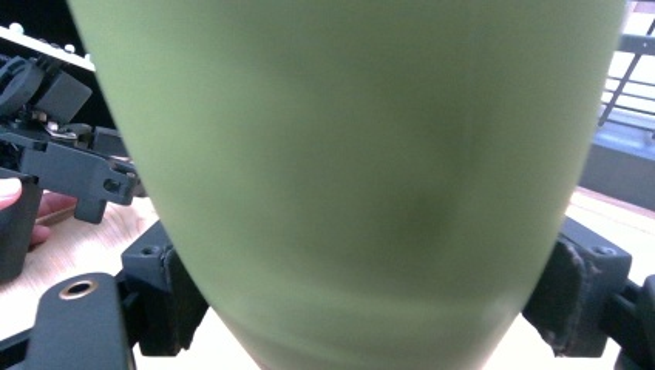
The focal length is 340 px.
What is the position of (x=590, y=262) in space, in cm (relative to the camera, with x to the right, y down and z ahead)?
(5.1, 1.5, 6.5)

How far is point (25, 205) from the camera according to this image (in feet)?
0.658

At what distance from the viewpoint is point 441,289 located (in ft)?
0.182

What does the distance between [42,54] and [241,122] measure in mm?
225

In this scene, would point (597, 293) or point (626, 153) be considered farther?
point (626, 153)

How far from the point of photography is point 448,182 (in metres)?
0.045

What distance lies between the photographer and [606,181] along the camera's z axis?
223mm

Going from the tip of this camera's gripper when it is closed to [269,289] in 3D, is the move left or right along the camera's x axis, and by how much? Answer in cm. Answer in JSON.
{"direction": "left", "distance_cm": 1.9}

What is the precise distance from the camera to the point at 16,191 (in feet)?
0.604

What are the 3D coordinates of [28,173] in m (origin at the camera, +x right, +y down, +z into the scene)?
(-0.169, -0.006, 0.189)

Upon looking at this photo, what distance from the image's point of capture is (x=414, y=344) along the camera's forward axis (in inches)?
2.43

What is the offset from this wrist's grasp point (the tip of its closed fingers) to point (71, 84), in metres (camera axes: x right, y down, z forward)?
(-0.168, -0.070, 0.096)

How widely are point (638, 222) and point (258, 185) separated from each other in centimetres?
26.6

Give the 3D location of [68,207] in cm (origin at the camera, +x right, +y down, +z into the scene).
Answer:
(-21.0, 1.9, 27.1)

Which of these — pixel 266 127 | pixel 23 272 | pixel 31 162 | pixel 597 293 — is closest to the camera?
pixel 266 127

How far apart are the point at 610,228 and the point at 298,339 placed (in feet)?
0.778

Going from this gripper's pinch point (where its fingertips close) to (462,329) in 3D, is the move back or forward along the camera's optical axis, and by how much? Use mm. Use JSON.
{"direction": "back", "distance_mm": 50}

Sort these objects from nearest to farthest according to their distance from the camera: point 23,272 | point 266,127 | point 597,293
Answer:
point 266,127 < point 597,293 < point 23,272

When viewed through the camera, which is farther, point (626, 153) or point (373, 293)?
point (626, 153)

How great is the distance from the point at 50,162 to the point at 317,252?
0.702 feet

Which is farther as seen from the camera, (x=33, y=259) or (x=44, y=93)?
(x=33, y=259)

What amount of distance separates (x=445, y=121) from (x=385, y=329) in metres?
0.038

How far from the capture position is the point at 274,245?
5.3 cm

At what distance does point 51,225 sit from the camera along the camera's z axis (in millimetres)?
273

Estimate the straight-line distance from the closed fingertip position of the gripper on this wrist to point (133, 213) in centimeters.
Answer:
23.3

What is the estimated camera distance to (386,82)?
0.127ft
